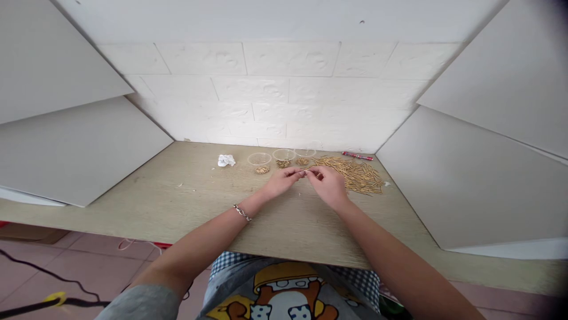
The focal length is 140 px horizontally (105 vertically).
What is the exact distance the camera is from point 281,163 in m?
0.430

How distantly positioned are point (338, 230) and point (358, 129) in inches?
14.65

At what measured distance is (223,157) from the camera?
0.455 metres

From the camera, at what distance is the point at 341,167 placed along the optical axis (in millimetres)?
447

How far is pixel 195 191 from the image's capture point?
1.232 ft

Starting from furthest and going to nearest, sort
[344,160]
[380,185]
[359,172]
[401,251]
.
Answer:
[344,160], [359,172], [380,185], [401,251]

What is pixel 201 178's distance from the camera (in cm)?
41.5

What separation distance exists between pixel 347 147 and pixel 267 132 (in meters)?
0.296

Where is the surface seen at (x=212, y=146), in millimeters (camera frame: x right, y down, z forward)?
(-261, -75, 555)

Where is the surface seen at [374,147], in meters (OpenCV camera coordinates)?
(0.339, -0.065, 0.499)

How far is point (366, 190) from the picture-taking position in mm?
376

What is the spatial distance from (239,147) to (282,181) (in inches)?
12.45

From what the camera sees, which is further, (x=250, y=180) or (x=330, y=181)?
(x=250, y=180)

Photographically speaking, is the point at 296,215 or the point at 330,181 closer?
the point at 330,181

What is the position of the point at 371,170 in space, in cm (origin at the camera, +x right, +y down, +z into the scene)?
(29.3, 4.1, 44.2)

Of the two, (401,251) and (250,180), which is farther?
(250,180)

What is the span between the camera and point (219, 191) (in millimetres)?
374

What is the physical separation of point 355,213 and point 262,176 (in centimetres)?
25.8

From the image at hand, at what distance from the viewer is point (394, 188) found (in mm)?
387

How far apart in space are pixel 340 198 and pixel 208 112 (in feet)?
1.607

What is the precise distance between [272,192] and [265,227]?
0.098 meters

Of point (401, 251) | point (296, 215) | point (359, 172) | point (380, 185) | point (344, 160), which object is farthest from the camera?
point (344, 160)

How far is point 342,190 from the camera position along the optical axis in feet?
0.893
